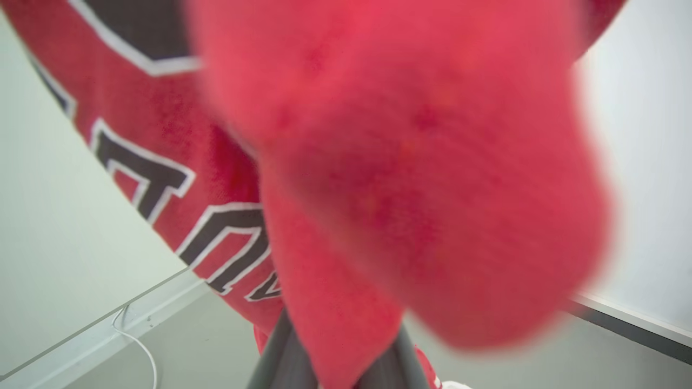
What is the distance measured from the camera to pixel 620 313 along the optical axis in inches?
19.75

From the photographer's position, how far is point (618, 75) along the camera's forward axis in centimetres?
37.0

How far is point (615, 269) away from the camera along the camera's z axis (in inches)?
19.12

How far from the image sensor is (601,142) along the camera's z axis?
16.53 inches
